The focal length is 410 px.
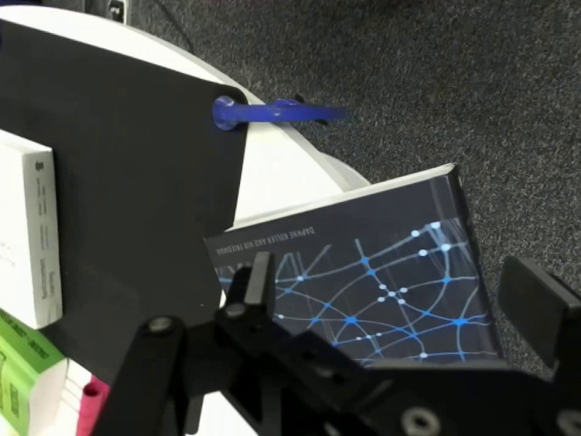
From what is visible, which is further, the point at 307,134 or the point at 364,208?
the point at 307,134

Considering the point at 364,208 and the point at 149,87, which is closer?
the point at 364,208

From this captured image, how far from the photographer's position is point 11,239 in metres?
0.514

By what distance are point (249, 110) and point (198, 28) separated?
39.30 inches

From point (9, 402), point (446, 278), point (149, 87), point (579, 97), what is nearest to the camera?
point (446, 278)

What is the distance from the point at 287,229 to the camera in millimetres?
319

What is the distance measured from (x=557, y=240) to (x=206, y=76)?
0.894 metres

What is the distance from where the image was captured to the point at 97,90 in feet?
1.431

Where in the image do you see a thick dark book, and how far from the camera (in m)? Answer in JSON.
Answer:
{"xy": [377, 242], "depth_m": 0.287}

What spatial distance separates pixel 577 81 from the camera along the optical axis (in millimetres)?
827

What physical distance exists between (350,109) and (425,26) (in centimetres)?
25.2

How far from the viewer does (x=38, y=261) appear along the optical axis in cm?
51.9

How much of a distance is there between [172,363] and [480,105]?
98.5 cm

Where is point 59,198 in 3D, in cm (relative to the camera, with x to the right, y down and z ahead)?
(-27.9, -2.4, 51.3)

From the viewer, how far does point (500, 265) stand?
3.262ft

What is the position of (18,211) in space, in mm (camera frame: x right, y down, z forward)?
(-314, -8, 491)

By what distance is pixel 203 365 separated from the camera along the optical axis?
0.108 metres

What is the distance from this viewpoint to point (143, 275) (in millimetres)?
483
